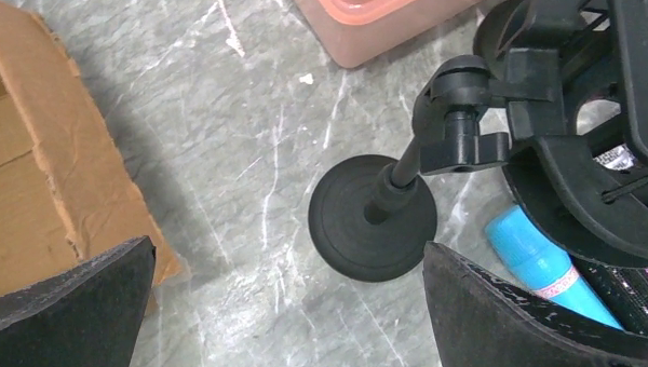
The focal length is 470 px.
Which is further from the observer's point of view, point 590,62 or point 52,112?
point 52,112

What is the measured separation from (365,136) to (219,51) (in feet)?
0.53

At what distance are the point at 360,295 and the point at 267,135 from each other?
16.4 centimetres

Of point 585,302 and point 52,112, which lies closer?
point 52,112

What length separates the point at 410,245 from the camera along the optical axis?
15.47 inches

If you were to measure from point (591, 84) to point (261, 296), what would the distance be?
302 mm

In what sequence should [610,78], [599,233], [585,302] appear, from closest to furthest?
[599,233]
[610,78]
[585,302]

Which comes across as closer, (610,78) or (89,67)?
(610,78)

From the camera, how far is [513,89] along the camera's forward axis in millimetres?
145

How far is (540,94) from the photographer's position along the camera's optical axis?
0.14 m

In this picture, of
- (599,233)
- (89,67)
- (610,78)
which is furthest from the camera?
(89,67)

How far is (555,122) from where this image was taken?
0.14 metres

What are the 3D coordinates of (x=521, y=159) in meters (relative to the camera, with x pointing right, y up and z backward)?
(0.062, 0.008, -0.148)

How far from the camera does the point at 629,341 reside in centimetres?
7.5

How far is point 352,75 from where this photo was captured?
44.1 centimetres

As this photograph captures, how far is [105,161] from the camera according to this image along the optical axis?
325 mm

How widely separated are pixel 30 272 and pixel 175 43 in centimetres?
24.6

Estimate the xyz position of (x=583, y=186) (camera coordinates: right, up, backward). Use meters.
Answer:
(0.073, -0.001, -0.132)

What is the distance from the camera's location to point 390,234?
39.3cm

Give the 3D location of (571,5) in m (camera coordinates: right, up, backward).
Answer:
(0.076, 0.054, -0.146)

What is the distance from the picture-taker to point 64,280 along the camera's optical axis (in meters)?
0.10

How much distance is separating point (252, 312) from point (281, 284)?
0.111 ft

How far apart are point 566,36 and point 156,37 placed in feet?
1.29
